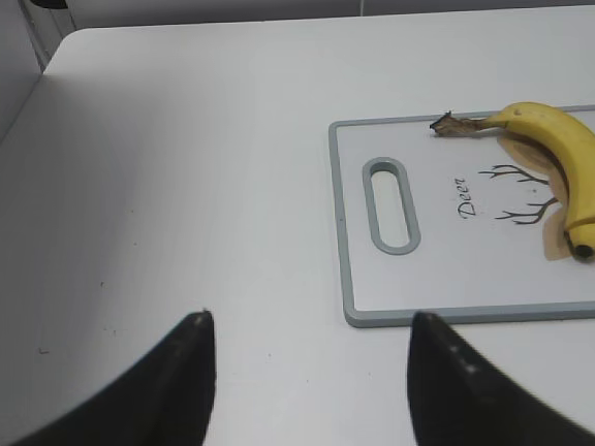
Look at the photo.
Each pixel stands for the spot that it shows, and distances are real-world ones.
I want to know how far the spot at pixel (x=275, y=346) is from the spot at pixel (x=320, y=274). The distance is about 7.0 cm.
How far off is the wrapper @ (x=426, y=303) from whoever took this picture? This photo doesn't show any wrapper.
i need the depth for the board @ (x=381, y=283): Its depth is about 39.2 cm.
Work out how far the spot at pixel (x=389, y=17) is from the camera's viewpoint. Approximately 64.4 cm.
